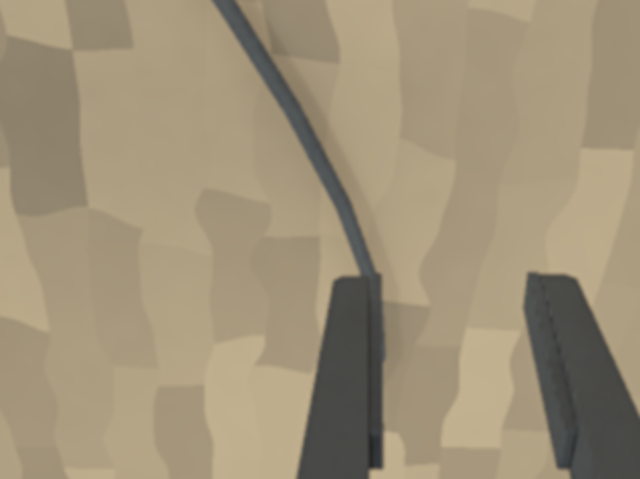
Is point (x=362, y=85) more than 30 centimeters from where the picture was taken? no
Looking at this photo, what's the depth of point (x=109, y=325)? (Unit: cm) 18.4 centimeters
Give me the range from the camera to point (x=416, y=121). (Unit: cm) 15.1 centimeters
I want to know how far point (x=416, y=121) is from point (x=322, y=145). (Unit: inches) 0.7 inches
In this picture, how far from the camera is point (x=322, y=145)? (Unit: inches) 6.1 inches
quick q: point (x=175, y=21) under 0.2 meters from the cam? yes
